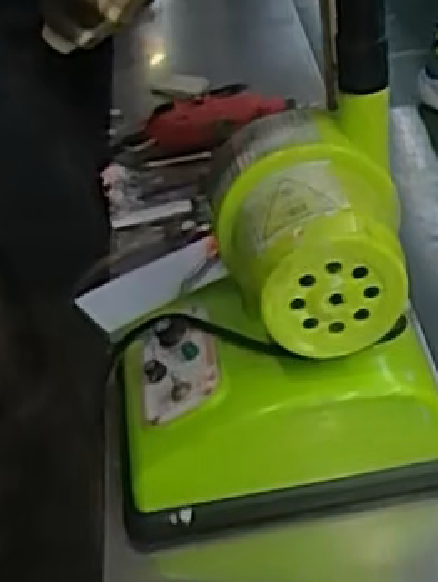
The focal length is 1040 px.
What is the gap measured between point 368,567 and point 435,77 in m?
0.63

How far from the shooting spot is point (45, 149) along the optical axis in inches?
82.03

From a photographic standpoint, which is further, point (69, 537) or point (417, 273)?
point (69, 537)

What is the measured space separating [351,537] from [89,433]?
101.6 cm

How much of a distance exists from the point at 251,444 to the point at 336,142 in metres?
0.21

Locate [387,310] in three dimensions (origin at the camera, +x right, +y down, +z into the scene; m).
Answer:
(0.109, 0.013, 0.670)

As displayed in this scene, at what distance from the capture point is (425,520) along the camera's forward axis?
2.453 ft

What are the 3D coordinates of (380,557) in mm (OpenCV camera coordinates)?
(118, 194, 763)

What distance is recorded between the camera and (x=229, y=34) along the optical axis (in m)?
1.48

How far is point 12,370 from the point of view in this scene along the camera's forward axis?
176.9 centimetres

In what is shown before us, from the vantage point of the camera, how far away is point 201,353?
0.75 metres

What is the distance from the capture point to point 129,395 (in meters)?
0.77

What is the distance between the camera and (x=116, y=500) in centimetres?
79.2

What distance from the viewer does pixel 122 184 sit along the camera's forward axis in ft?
3.75

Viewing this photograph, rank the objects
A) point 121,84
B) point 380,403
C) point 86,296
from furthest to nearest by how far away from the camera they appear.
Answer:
point 121,84 > point 86,296 > point 380,403

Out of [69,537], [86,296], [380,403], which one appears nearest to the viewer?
[380,403]

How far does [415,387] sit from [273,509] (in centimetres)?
13.1

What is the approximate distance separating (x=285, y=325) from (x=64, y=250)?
1.65 metres

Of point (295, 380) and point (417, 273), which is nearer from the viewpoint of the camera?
point (295, 380)

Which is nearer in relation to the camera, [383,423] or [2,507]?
[383,423]

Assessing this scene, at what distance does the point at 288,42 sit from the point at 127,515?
0.85 meters

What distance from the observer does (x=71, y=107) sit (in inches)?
77.33

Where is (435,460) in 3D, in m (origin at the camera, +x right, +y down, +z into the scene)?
(0.151, 0.118, 0.722)
